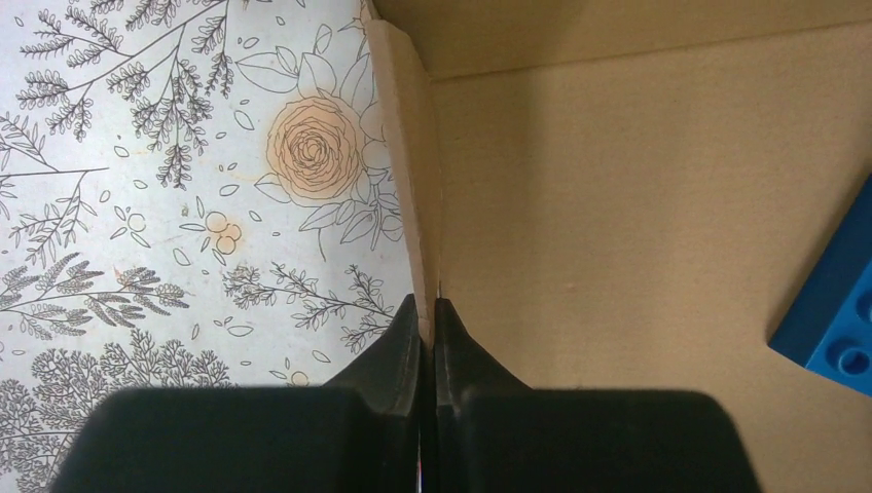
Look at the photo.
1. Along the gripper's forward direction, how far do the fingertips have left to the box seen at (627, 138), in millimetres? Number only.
41
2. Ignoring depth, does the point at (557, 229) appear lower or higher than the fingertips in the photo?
higher
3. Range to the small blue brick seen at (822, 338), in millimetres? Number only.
132
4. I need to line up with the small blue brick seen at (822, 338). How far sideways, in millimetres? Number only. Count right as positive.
+118
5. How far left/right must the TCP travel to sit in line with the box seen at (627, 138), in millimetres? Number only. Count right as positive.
+65
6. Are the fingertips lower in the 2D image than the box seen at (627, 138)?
yes
